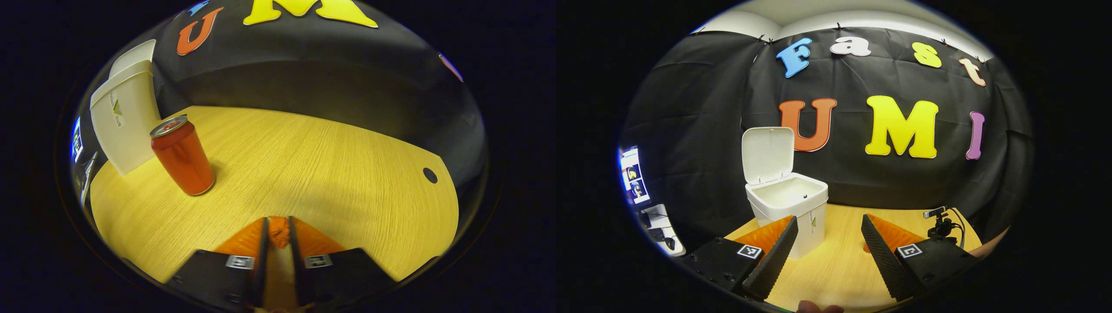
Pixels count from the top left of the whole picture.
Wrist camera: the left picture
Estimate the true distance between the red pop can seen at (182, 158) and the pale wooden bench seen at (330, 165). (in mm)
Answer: 213mm
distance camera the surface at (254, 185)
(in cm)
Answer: 19.0cm
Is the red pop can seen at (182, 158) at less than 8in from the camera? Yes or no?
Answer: yes
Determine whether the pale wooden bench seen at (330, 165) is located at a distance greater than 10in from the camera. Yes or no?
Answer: no
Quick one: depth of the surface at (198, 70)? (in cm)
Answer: 34.5cm
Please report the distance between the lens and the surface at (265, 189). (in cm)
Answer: 18.4cm
